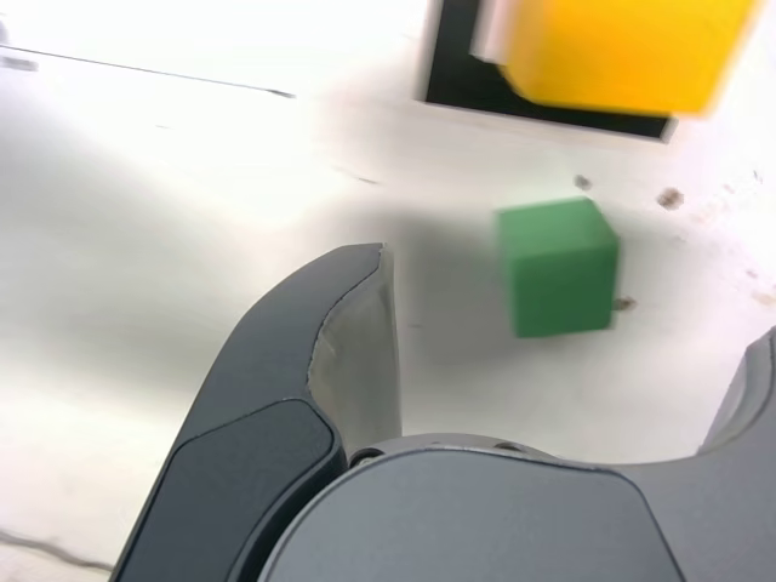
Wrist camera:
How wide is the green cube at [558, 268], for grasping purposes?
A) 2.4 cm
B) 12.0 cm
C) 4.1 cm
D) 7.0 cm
C) 4.1 cm
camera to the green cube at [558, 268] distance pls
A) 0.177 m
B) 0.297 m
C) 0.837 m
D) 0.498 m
A) 0.177 m
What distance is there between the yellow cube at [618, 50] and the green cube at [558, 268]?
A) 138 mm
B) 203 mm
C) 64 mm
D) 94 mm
D) 94 mm
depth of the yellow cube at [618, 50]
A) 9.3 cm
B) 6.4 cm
A) 9.3 cm
